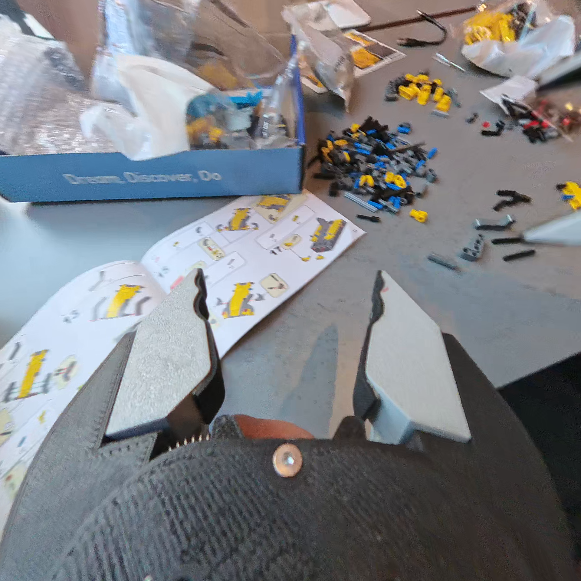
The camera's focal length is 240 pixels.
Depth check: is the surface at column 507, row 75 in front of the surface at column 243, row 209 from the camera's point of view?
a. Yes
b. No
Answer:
b.
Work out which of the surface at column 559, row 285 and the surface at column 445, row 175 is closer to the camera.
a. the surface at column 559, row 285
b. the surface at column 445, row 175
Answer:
a.
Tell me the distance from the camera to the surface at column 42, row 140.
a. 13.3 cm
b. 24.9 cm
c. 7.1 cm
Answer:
b.
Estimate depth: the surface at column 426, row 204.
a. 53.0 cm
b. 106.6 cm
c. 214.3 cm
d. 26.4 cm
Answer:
d.
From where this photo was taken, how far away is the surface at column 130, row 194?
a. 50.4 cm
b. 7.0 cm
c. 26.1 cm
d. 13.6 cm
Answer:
c.
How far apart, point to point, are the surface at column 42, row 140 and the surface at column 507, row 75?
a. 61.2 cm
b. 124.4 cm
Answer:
a.
